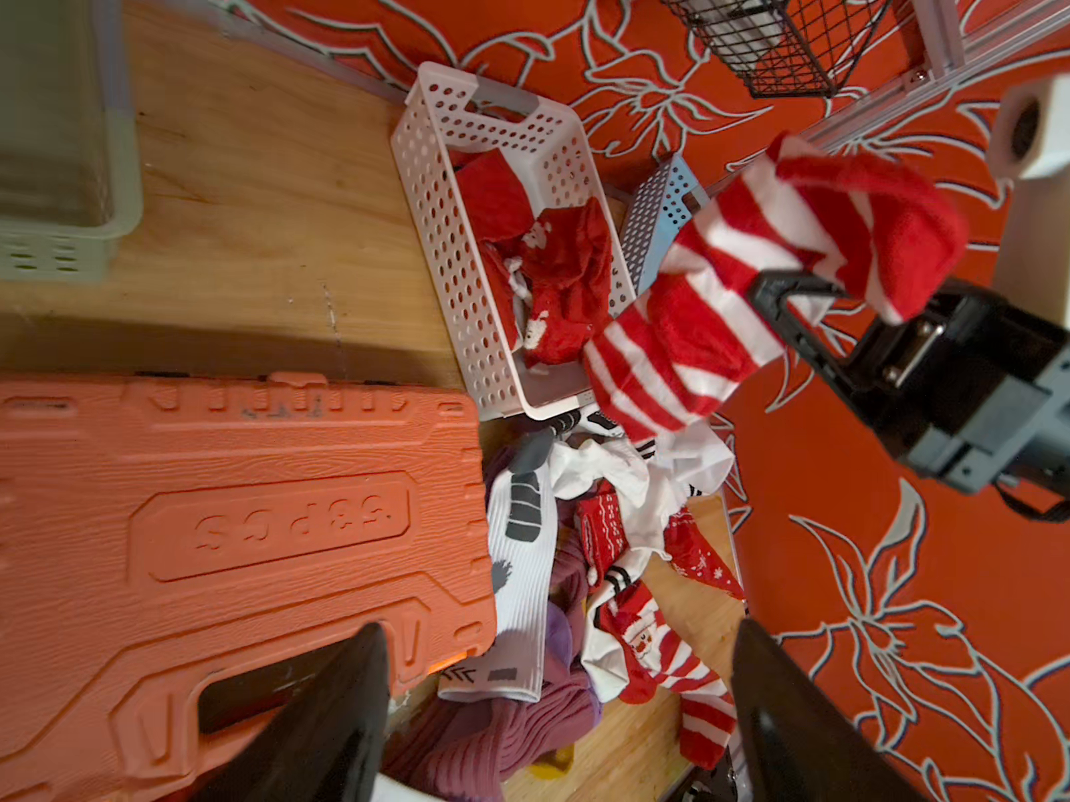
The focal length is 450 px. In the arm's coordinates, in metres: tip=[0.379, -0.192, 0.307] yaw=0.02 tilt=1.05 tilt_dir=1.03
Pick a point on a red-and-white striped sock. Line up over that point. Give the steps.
Red-and-white striped sock: at (701, 332)
Spot straight below the gripper: (279, 596)
Gap right in the image ≈ 0.117 m
Gap up in the image ≈ 0.117 m
Image right, in the arm's axes = (cos(yaw), sin(yaw)) = (cos(0.02), sin(0.02)) = (1.000, 0.020)
Image up, in the arm's axes = (-sin(yaw), cos(yaw)) = (-0.020, 1.000)
Move = gap right × image right + gap up × image up = 0.117 × (1.000, 0.020) + 0.117 × (-0.020, 1.000) = (0.115, 0.119) m
Goal = tip + move = (0.379, -0.192) + (0.115, 0.119) = (0.494, -0.073) m
Length of the move = √(0.115² + 0.119²) = 0.165 m
Lined up before moving (within 0.02 m)? 0.165 ≥ 0.02, so no
